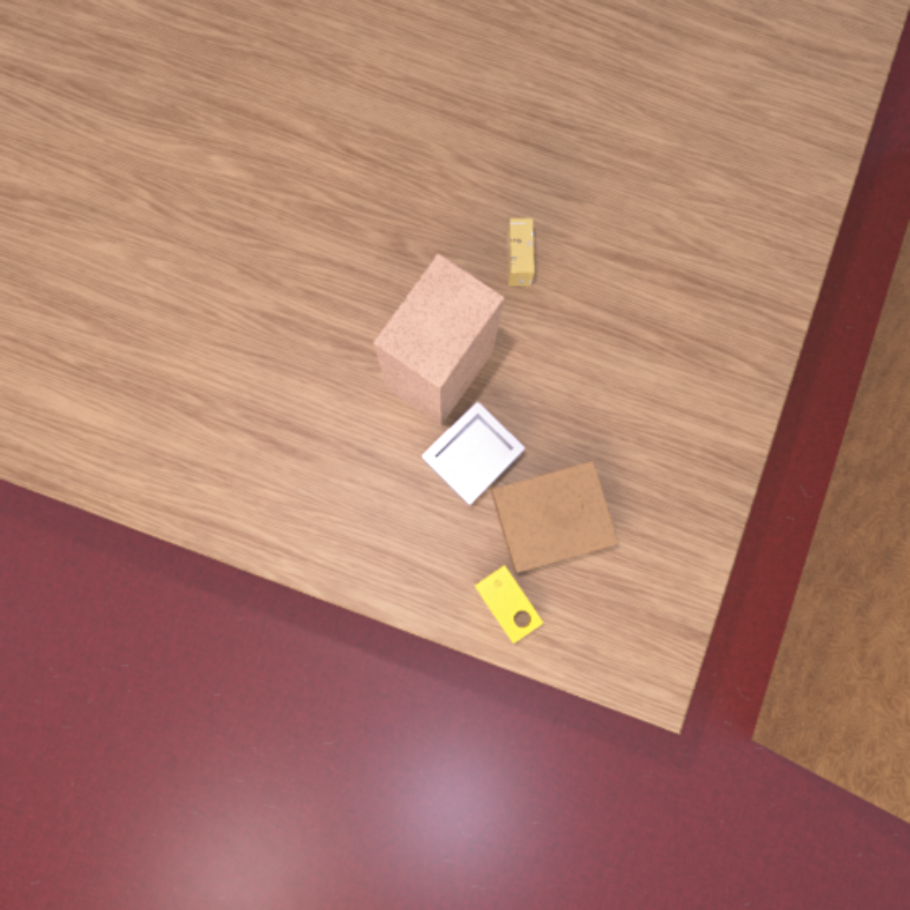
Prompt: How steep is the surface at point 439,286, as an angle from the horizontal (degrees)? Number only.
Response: 0

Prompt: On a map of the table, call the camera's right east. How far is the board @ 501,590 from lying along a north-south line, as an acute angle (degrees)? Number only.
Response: 38

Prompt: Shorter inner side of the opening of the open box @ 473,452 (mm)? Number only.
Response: 54

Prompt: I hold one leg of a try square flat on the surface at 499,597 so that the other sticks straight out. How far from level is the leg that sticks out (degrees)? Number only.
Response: 89

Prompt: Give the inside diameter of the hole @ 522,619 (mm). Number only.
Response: 19

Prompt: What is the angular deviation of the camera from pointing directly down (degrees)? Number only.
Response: 8

